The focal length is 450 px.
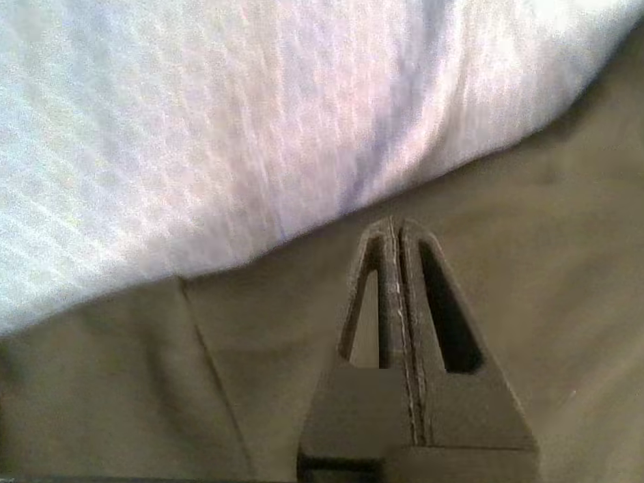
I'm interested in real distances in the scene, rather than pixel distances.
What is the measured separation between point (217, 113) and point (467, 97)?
9.0 cm

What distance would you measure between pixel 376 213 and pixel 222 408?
0.262ft

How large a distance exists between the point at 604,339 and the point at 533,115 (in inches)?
4.05

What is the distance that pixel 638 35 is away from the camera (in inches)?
6.68

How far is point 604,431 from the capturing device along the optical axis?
0.193 m

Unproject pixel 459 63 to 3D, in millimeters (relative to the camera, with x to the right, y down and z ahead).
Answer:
(49, -64, 156)

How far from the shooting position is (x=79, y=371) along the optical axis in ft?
0.436

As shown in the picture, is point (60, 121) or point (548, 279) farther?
point (548, 279)

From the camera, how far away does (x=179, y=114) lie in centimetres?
14.0

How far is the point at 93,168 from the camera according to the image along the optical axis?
137mm

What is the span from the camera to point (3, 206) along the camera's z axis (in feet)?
0.438

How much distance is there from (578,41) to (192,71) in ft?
0.488

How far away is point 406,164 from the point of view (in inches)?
6.05

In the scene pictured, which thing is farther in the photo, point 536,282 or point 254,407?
point 536,282

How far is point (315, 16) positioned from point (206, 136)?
0.053m

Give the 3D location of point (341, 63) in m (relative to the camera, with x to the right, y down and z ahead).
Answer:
(0.007, -0.060, 0.150)

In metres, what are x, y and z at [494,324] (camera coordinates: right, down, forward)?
(0.068, 0.033, 0.169)

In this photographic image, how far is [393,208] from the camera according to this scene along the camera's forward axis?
0.153 metres

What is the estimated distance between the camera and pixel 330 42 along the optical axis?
14.8 centimetres

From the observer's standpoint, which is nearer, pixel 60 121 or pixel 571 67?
pixel 60 121

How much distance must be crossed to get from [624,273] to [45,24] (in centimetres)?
22.7
